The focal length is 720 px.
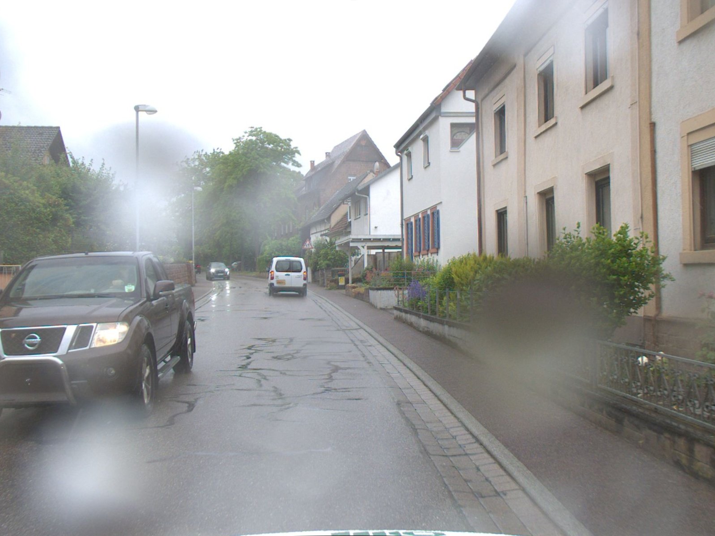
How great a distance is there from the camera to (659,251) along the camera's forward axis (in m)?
9.74

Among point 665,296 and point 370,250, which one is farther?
point 370,250

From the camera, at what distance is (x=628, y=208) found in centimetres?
1073

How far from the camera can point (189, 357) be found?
1073cm

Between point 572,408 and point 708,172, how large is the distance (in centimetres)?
358

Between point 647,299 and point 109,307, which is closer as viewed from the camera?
point 109,307

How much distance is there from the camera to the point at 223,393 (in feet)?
28.7

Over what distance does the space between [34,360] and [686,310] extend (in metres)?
7.54

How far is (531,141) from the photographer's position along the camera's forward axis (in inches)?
622

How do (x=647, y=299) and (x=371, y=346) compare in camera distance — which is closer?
(x=647, y=299)

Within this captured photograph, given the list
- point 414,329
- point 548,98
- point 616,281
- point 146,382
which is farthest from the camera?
point 414,329

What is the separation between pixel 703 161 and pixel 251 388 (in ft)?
20.1

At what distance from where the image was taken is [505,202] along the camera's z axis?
18049 mm

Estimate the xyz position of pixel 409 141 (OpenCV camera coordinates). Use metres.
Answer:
(2.31, -5.38, 32.14)

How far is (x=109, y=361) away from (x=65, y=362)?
383 mm

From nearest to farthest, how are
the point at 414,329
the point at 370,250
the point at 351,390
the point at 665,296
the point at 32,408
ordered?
the point at 32,408
the point at 351,390
the point at 665,296
the point at 414,329
the point at 370,250

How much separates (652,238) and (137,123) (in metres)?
17.5

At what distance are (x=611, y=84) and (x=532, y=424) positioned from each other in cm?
647

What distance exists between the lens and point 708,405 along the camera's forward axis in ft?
16.5

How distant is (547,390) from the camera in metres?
8.03

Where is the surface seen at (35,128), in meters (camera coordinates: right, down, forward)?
(-18.05, -7.48, 40.31)

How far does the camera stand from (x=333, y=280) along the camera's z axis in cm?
4130

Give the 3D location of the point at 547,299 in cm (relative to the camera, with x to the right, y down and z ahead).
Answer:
(235, 37, 896)
